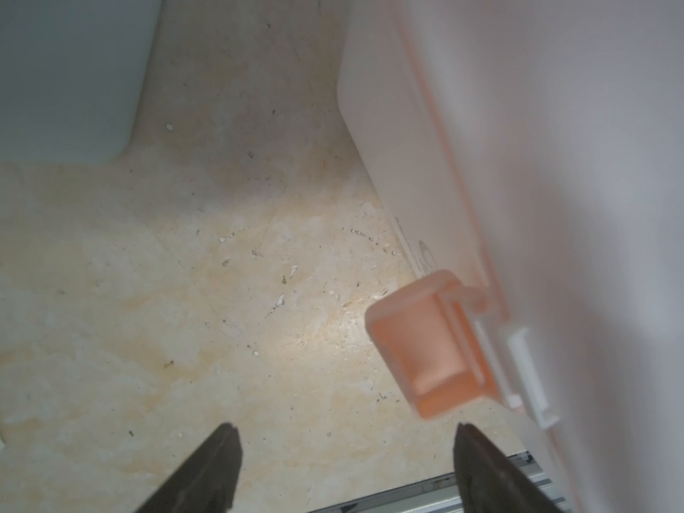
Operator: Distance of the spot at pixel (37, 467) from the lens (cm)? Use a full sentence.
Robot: The spot at pixel (37, 467) is at a depth of 20.5 centimetres.
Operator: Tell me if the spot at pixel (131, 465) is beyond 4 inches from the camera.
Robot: Yes
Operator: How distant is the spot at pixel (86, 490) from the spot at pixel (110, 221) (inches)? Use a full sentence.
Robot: The segment joining the spot at pixel (110, 221) and the spot at pixel (86, 490) has a length of 8.1 inches.
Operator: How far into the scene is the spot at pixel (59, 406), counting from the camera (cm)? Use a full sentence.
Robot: From where the picture was taken, the spot at pixel (59, 406) is about 19.6 centimetres away.
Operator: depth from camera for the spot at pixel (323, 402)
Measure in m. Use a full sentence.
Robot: From the lens, the spot at pixel (323, 402) is about 0.219 metres away.
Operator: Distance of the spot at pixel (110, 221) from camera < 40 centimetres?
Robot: Yes
